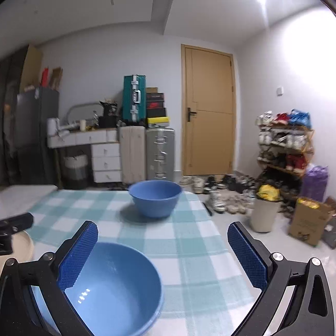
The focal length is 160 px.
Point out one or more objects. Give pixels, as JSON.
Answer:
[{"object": "cream plates", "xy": [18, 248]}]

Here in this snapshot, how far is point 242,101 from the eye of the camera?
2.244 m

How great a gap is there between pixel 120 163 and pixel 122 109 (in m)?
0.658

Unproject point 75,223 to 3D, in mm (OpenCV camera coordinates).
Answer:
(-283, 164, 403)

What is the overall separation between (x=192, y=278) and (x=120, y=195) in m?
0.468

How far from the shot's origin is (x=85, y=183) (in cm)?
184.0

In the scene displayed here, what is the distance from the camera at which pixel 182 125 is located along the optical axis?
7.541ft

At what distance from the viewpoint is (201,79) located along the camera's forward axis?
2.164m

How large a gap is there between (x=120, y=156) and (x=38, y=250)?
5.244 ft

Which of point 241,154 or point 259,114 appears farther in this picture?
point 241,154

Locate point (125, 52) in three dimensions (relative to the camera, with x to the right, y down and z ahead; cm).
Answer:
(-63.7, -179.7, 190.5)

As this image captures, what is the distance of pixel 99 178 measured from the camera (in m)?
1.821

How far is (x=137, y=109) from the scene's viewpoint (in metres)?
1.743

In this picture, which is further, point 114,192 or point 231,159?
point 231,159

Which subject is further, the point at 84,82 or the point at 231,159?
the point at 231,159

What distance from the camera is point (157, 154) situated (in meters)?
1.826

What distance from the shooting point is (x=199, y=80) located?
2.169 metres

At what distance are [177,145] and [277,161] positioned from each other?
143.2 cm
